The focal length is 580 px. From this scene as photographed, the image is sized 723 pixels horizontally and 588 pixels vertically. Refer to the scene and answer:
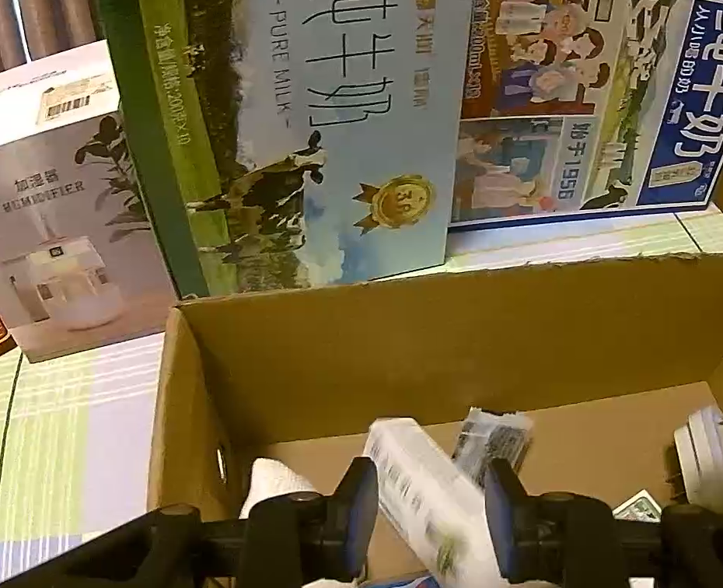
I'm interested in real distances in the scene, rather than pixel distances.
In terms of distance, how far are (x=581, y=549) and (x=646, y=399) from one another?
0.32 metres

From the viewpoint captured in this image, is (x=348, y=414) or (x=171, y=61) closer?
(x=171, y=61)

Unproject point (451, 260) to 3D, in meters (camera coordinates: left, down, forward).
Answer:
(-0.070, -0.027, 0.452)

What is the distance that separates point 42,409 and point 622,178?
19.52 inches

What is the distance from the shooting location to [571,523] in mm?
87

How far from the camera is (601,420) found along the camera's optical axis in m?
0.34

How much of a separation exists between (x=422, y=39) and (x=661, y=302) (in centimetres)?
19.8

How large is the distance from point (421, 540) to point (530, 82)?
12.28 inches

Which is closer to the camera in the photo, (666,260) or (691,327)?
(666,260)

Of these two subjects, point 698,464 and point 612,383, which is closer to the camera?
point 698,464

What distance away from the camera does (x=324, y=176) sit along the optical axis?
358 millimetres

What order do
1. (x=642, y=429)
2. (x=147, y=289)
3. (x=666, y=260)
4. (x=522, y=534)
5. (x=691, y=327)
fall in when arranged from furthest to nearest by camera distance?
(x=147, y=289)
(x=642, y=429)
(x=691, y=327)
(x=666, y=260)
(x=522, y=534)

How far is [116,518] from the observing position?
1.019 ft

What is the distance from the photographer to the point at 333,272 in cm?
41.9

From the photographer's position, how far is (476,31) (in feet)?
1.15

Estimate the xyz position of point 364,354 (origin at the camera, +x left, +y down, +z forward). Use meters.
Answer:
(-0.002, 0.030, 0.288)

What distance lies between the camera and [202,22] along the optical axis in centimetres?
26.5

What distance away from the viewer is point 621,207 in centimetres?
48.1

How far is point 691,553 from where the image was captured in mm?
70

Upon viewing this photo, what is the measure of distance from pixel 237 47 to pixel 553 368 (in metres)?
0.25

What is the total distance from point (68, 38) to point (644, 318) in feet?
3.91

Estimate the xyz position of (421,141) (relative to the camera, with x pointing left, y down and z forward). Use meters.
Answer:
(-0.037, -0.097, 0.359)

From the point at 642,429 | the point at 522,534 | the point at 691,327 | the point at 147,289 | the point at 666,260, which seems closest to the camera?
the point at 522,534
